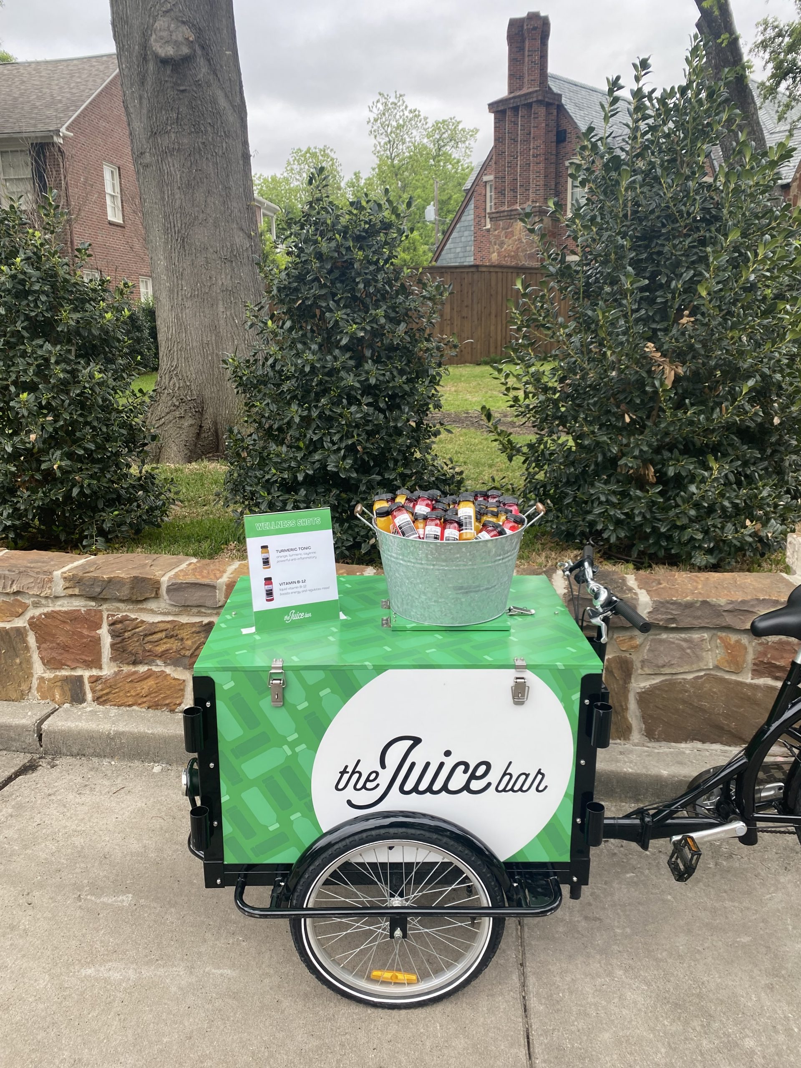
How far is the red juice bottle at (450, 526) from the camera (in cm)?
210.0
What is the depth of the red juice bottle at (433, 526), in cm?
215.6
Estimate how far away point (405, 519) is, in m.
2.160
